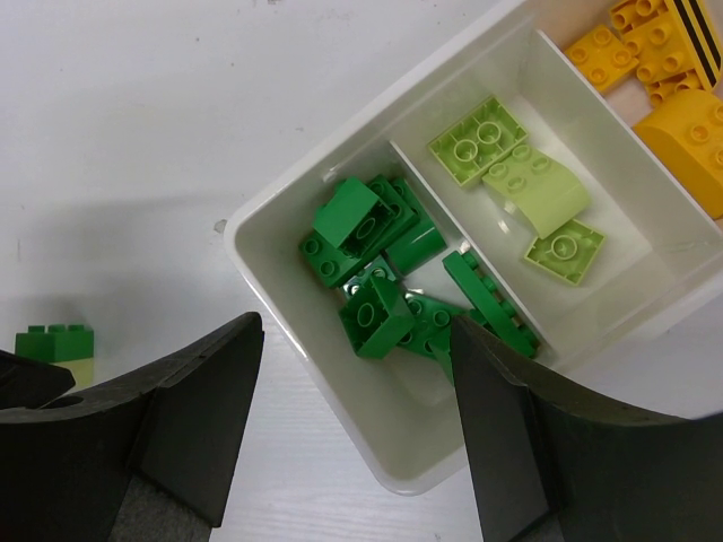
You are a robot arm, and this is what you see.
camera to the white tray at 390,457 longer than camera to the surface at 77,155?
no
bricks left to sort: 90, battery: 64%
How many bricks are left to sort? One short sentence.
There are 90 bricks left to sort.
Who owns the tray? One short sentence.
I can't tell who owns it from the photo.
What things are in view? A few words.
A white divided tray, toy bricks, black gripper fingers, a white surface
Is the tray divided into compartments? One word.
Yes
